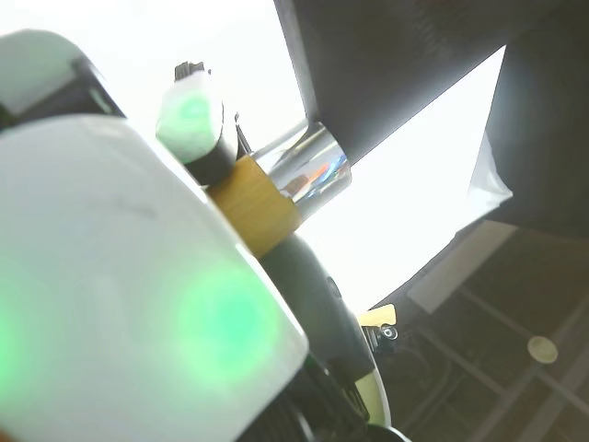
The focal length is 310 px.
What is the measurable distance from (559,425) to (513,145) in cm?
188.1

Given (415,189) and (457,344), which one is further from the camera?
(457,344)

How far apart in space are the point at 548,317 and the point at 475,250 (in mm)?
619

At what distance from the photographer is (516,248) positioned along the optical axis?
7.056 ft

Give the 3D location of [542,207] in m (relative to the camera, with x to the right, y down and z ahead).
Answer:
(0.614, -0.104, 0.770)

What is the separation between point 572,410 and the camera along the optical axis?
65.68 inches

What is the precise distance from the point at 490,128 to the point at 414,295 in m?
1.723

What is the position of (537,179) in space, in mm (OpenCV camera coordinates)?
(530, -157, 677)

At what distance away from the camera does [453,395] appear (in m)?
1.861

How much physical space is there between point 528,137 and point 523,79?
134 mm

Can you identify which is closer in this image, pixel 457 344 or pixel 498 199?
pixel 498 199

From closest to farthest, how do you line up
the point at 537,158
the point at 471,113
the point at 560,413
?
the point at 471,113, the point at 537,158, the point at 560,413

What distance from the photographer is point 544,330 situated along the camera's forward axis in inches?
74.63

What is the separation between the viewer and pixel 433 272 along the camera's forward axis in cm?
218.0

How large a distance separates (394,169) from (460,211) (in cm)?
29.6

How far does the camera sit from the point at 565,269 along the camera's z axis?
2043 millimetres

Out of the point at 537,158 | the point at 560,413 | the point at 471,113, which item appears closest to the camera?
the point at 471,113

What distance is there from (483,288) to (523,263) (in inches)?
13.66

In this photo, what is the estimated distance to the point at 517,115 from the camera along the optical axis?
0.540 m

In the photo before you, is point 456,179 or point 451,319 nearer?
point 456,179

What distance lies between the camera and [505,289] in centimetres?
205.1

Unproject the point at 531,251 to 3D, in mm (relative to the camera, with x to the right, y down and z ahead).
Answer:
(1614, 28, 2129)

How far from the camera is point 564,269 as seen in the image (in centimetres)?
204.4
